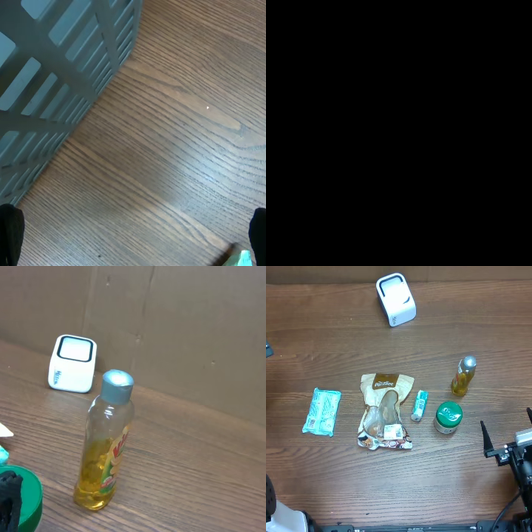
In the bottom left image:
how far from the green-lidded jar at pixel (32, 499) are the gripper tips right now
13.8 cm
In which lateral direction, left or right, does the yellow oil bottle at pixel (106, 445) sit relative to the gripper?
Left
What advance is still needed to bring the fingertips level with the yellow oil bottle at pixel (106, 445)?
13.1 cm
